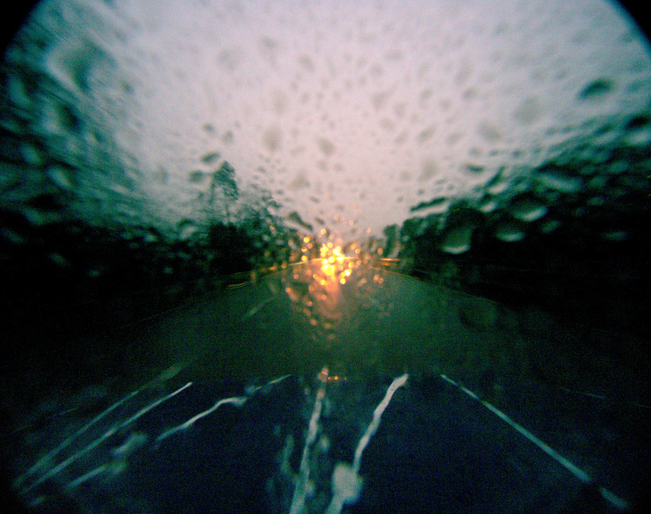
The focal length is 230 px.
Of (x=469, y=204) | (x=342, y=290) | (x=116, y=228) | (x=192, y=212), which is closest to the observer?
(x=342, y=290)

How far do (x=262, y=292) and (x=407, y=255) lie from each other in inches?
2593

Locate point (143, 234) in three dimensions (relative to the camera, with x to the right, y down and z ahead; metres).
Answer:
(-12.44, -1.69, 15.46)

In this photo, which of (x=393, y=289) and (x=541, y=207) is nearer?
(x=393, y=289)

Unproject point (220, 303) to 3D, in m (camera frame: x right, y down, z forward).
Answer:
(-4.35, 1.78, 9.33)

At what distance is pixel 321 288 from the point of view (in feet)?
38.4

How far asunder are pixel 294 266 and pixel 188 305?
3129cm

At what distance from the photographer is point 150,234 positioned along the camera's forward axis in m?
16.5

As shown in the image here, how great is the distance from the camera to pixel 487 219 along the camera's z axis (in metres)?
39.0

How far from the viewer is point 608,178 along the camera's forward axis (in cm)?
2059

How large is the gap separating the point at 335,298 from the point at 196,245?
20.4 metres

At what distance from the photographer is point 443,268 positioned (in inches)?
548

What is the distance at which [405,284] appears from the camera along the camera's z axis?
12.3 m

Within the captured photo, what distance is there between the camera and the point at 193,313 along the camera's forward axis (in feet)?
25.4

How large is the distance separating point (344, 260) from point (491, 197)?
4409 cm

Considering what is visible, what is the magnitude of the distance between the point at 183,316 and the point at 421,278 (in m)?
12.8

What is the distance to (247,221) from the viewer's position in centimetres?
4119

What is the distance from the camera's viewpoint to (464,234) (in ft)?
127

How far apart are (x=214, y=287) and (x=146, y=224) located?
5988 millimetres

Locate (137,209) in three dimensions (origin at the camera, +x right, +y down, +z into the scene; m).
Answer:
(-12.47, -3.27, 15.05)

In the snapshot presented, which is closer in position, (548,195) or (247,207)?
(548,195)

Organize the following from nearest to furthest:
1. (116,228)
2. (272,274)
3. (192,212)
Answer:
(116,228)
(272,274)
(192,212)

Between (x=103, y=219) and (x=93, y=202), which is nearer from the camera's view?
(x=93, y=202)
